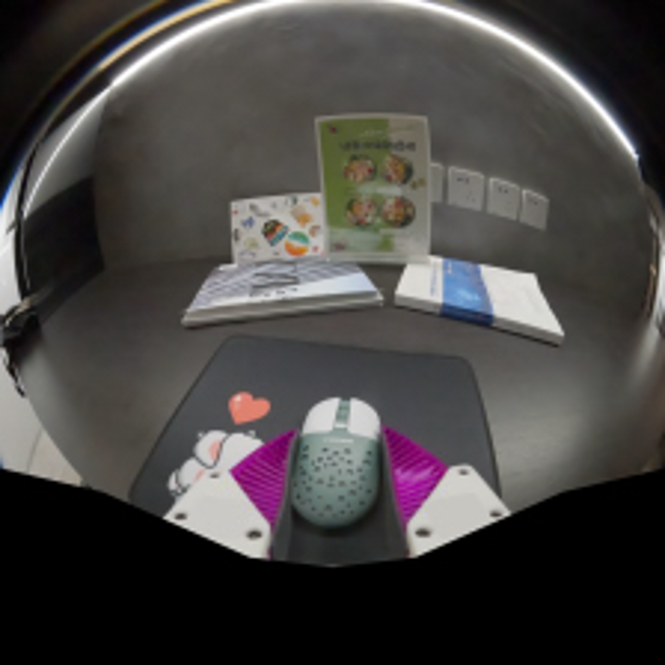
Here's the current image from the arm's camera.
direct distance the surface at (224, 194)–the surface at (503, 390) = 67.2 centimetres
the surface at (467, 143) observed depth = 39.4 centimetres
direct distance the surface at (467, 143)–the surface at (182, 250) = 77.6 centimetres
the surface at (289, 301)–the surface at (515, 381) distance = 31.7 centimetres
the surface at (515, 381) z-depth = 24.8 centimetres
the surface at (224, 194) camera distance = 52.9 centimetres
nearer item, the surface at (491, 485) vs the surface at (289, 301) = the surface at (491, 485)
